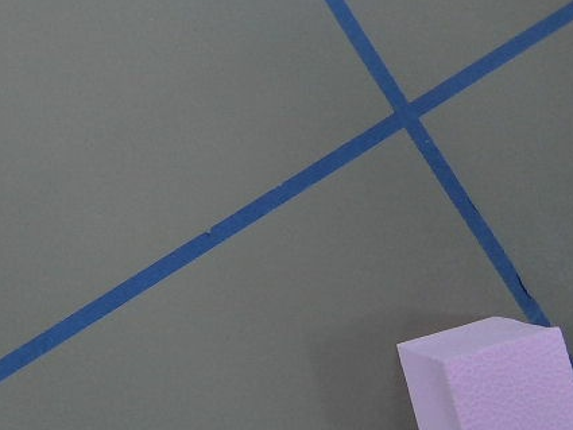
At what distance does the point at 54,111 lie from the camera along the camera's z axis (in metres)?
0.334

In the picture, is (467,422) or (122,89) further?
(122,89)

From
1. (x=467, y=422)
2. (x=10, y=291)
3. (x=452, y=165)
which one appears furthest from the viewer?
(x=452, y=165)

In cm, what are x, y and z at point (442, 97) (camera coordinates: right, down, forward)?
(9.1, -6.9, 37.4)

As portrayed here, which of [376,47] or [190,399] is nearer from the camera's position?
[190,399]

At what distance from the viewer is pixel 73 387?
0.327m

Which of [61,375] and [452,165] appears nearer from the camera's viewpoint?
[61,375]

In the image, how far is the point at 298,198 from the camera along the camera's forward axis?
1.165ft

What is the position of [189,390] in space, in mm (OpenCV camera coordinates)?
(-53, 95, 338)

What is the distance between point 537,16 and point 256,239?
218 millimetres

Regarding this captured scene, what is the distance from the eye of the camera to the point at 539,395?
0.302 meters

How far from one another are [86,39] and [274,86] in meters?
0.109

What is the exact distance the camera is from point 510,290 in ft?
1.225

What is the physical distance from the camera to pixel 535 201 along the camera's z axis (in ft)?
1.246

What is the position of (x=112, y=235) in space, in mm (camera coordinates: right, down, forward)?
(-95, 11, 336)

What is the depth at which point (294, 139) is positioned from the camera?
0.357 m

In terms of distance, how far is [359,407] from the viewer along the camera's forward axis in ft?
1.160

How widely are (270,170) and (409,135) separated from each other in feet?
0.276

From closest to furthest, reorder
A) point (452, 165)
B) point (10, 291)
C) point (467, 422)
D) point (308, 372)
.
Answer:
point (467, 422) < point (10, 291) < point (308, 372) < point (452, 165)

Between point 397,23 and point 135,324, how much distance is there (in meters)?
0.229

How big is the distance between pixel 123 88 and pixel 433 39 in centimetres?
18.4

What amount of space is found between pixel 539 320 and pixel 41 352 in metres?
0.280

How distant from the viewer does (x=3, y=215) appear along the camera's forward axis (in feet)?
1.070
